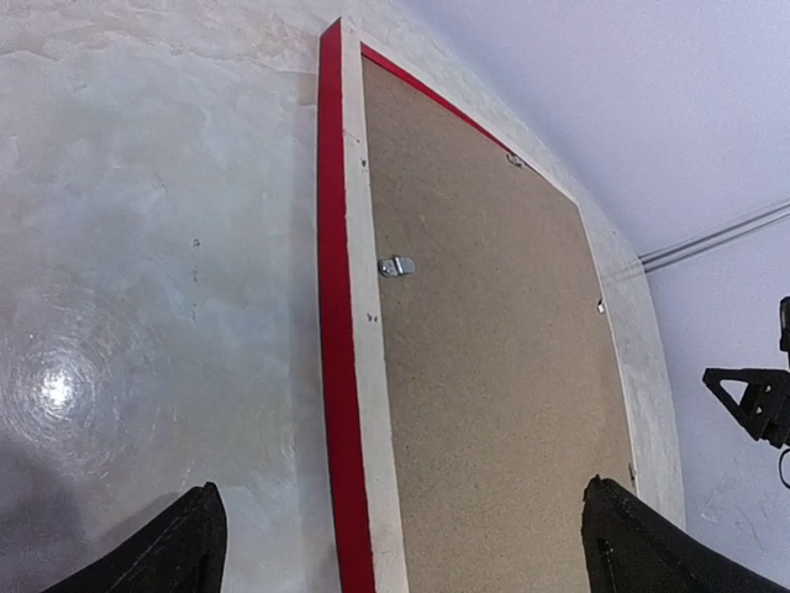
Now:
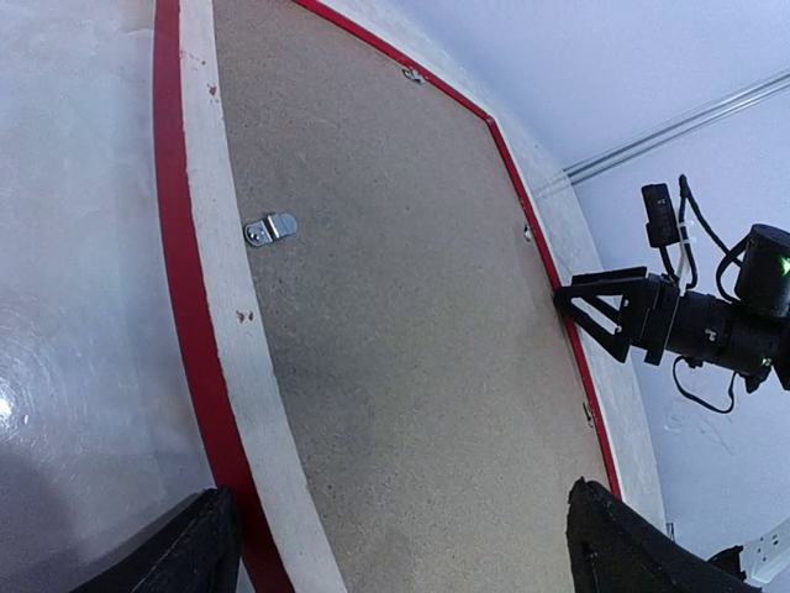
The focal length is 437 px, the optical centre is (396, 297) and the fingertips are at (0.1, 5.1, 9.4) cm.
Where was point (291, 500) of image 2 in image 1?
[380, 442]
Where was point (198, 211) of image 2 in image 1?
[350, 245]
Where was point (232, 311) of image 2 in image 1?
[364, 313]
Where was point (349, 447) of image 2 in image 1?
[425, 425]
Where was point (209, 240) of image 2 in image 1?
[355, 265]
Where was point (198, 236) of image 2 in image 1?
[349, 261]
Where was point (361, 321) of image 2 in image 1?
[449, 343]
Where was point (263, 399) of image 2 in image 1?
[374, 372]
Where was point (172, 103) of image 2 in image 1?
[336, 167]
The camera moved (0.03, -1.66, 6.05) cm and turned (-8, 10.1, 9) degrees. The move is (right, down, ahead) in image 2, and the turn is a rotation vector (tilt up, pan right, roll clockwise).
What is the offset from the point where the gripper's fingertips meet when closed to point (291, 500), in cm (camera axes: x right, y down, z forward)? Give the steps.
Same point in image 1: (380, 442)
Lens distortion: too large to triangulate
Depth by eye ≈ 10.5 cm
Right of the camera ≈ -2.8 cm
Down from the camera ≈ 5.4 cm
Offset = (right, down, depth) - fingertips = (-2.8, 5.4, 10.5) - (0.1, 5.1, 9.4) = (-2.9, 0.3, 1.1) cm
Is that point where the fingertips would close? maybe
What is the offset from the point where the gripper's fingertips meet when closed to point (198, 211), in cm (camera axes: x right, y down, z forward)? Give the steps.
Same point in image 1: (350, 245)
Lens distortion: too large to triangulate
Depth by eye ≈ 11.4 cm
Right of the camera ≈ -5.6 cm
Down from the camera ≈ -2.4 cm
Offset = (right, down, depth) - fingertips = (-5.6, -2.4, 11.4) - (0.1, 5.1, 9.4) = (-5.7, -7.5, 2.0) cm
Is that point where the fingertips would close? no
